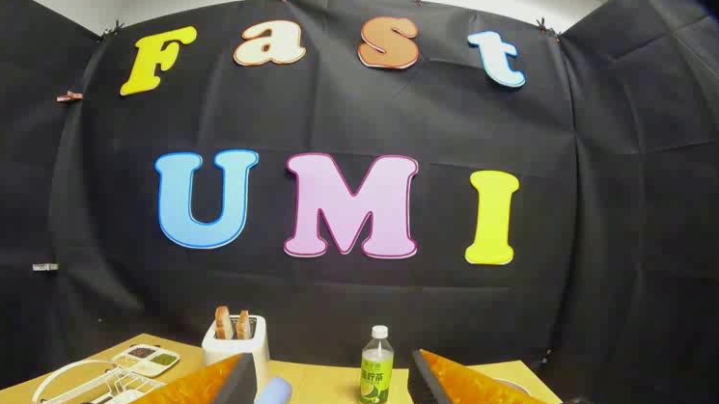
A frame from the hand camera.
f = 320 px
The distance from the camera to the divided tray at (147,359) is 54.2 cm.
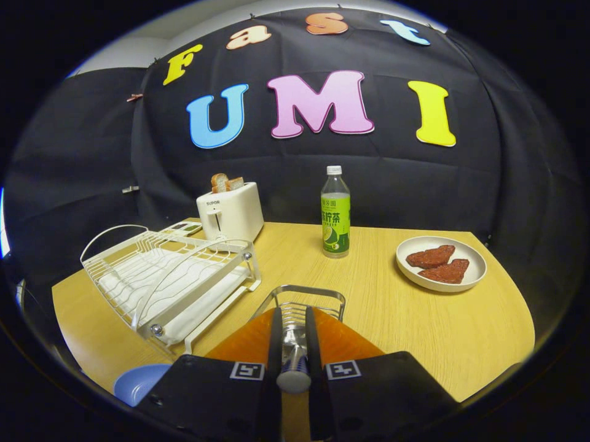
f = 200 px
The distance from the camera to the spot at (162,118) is 70.0 cm.
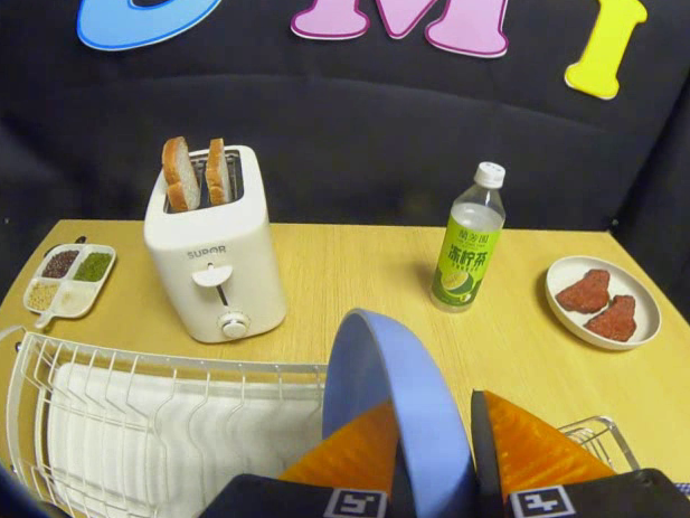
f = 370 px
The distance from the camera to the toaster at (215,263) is 30.6 cm.
